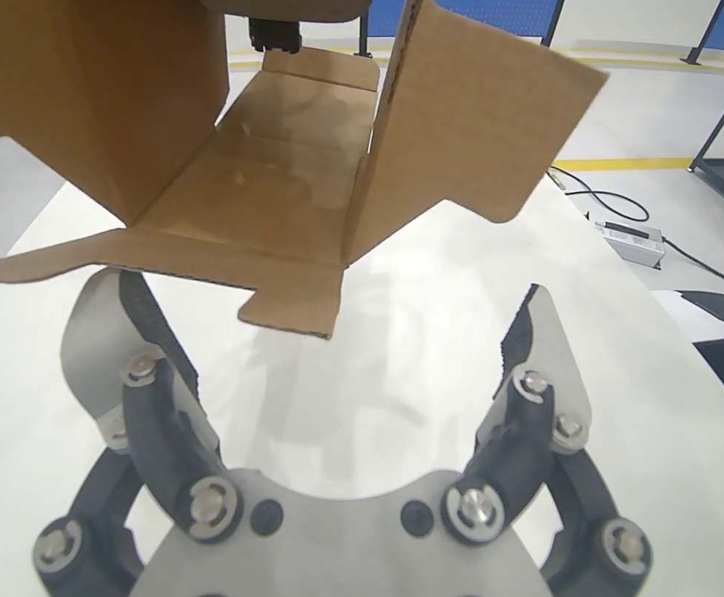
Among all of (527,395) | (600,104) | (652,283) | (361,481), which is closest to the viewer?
(527,395)

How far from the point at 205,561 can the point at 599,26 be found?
3.89m

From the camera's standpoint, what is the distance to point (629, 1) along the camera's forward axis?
2.44 metres

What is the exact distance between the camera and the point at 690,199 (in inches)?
59.31

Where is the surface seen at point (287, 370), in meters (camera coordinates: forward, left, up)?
(0.249, 0.052, -0.050)

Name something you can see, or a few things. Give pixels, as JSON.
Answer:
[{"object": "carton", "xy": [279, 184]}]

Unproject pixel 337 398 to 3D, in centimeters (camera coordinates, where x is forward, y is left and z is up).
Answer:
(23.8, 1.6, -6.6)

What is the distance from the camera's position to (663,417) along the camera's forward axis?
0.25m

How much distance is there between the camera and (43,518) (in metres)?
0.18

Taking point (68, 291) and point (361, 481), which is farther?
point (68, 291)

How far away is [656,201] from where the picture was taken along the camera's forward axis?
1.48 metres

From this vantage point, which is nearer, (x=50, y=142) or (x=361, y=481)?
(x=50, y=142)

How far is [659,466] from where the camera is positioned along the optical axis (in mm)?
224

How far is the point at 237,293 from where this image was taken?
0.29 metres

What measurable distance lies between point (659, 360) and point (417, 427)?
0.21 metres

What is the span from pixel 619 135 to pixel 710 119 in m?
0.82

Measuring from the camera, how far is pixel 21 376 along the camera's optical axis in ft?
0.74

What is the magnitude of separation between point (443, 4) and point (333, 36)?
85.8 cm
